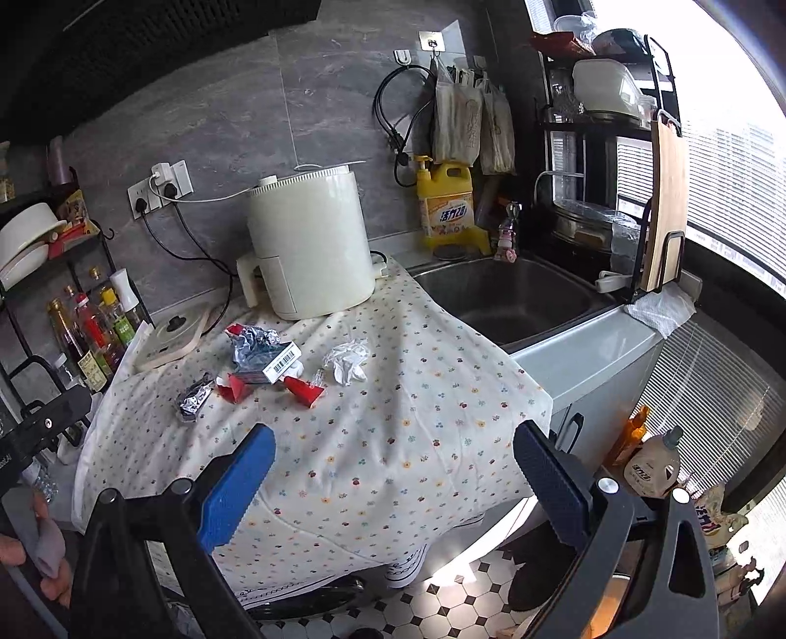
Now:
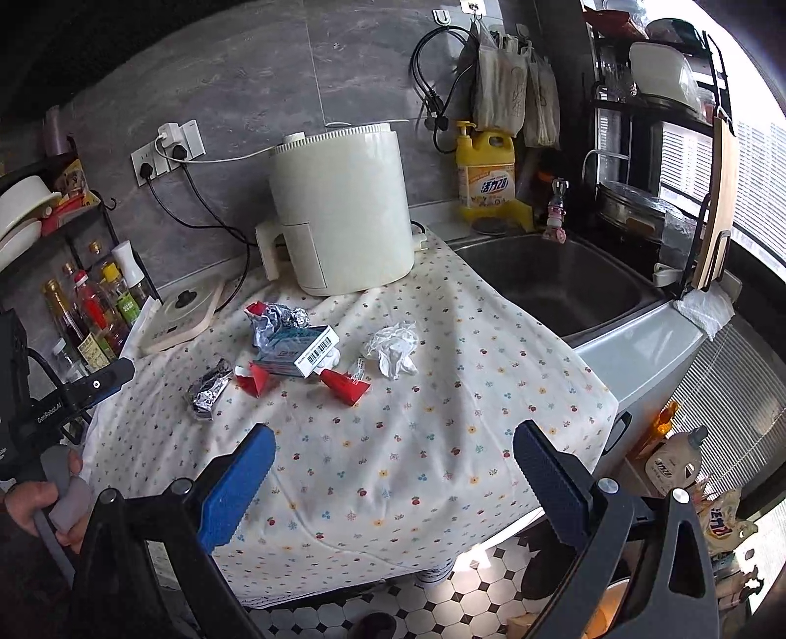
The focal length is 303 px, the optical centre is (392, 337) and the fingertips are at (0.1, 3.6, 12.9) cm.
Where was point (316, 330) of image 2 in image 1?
[282, 345]
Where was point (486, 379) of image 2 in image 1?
[423, 382]
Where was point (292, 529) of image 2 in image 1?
[255, 506]
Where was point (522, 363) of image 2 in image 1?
[458, 368]
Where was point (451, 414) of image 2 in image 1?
[390, 411]
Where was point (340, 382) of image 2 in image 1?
[299, 387]
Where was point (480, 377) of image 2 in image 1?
[418, 380]
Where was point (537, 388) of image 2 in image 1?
[469, 388]
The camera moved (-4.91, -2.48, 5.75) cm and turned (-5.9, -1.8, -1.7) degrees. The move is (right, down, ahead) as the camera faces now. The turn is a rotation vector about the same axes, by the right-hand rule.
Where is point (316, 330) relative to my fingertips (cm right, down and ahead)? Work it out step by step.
Match in image 1: (282, 345)
Lens distortion: too large to triangulate
Estimated depth ≈ 33.9 cm
Right of the camera ≈ -8.7 cm
Down from the camera ≈ -0.8 cm
From the fingertips = (right, down, depth) - fingertips = (-8.7, -0.8, 33.9) - (0.1, 3.6, 12.9) = (-8.8, -4.4, 21.0) cm
Would the fingertips close on that exact spot? no
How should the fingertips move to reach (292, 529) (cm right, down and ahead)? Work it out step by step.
Match in image 1: (255, 506)
Lens distortion: noticeable, but triangulation still works here
With the camera's turn undone = (255, 506) rotated by (5.9, 1.8, 1.7) degrees = (268, 462)
Disparity in y = 462 - 529 = -67 px
Pixels from centre = 462 - 337 = 125 px
Depth = (focal length × move down - pixels from centre × move ahead) / disparity = (303 × (-2.48) - 125 × 5.75) / (-67) = (-751.44 - 718.75) / (-67) = -1470.19 / (-67) = 21.9 cm
Right of the camera ≈ -9.0 cm
Down from the camera ≈ 17.1 cm
From the fingertips = (right, down, depth) - fingertips = (-9.0, 17.1, 21.9) - (0.1, 3.6, 12.9) = (-9.1, 13.5, 9.0) cm
Would the fingertips close on that exact spot? no
